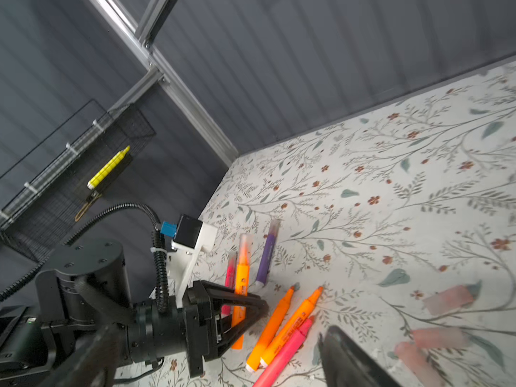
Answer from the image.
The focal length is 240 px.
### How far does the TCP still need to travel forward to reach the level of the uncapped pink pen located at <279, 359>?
Approx. 12 centimetres.

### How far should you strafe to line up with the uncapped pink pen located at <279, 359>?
Right by 7 centimetres.

